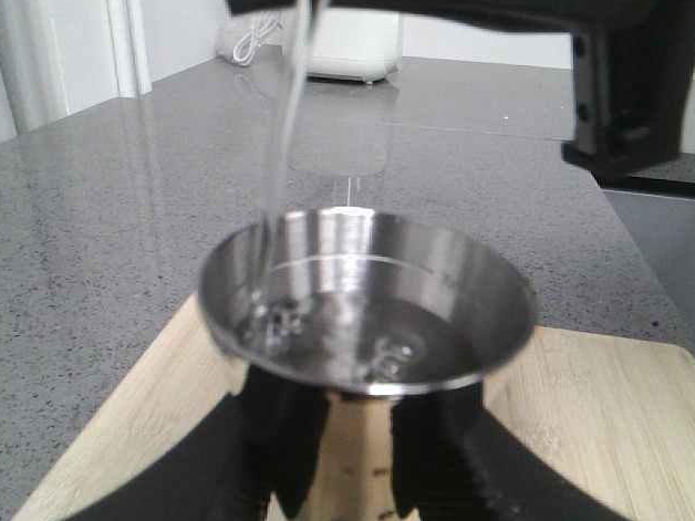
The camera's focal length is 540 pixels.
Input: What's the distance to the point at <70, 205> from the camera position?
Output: Roughly 45.5 centimeters.
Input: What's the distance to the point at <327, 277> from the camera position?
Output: Roughly 10.0 centimeters.
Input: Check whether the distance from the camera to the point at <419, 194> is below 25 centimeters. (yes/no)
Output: no
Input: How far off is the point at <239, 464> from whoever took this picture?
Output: The depth is 8.8 centimeters.
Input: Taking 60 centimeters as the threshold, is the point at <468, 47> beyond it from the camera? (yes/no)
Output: yes
